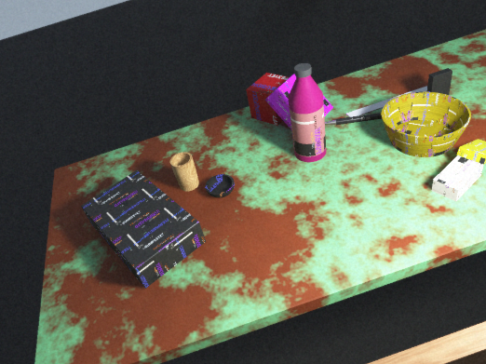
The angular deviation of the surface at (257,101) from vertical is 0°.
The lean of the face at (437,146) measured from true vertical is 17°.
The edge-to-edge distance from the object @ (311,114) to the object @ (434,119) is 10.9cm.
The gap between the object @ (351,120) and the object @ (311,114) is 5.9cm.
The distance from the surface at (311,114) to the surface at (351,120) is 17.9cm.
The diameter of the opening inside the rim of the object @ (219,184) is 5.1cm.
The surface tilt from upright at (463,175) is 89°.
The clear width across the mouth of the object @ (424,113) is 14.6cm.
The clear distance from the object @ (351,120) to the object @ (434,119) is 2.8cm.
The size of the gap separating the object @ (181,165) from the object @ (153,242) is 5.0cm.
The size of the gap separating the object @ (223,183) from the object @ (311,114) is 14.3cm.
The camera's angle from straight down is 48°.
